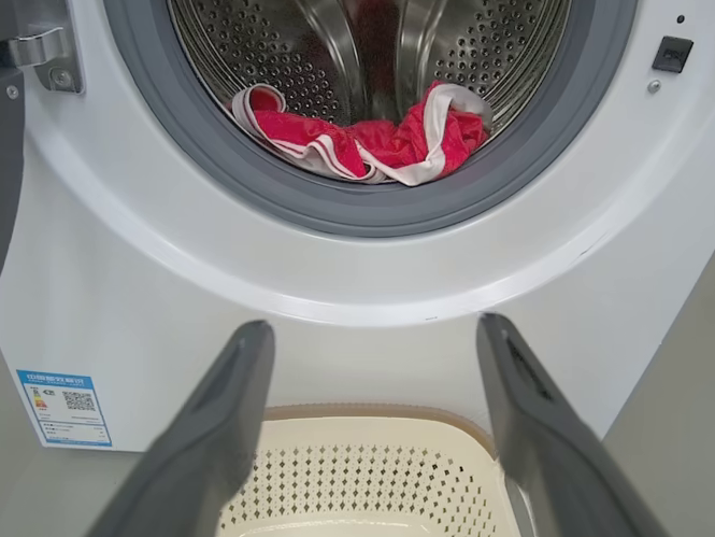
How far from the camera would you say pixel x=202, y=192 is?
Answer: 14.9 in
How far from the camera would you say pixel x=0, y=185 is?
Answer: 11.6 in
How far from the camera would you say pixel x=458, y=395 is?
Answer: 19.1 in
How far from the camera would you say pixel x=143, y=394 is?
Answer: 18.9 in
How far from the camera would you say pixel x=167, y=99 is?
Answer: 13.3 in
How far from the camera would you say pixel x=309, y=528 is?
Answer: 19.9 in
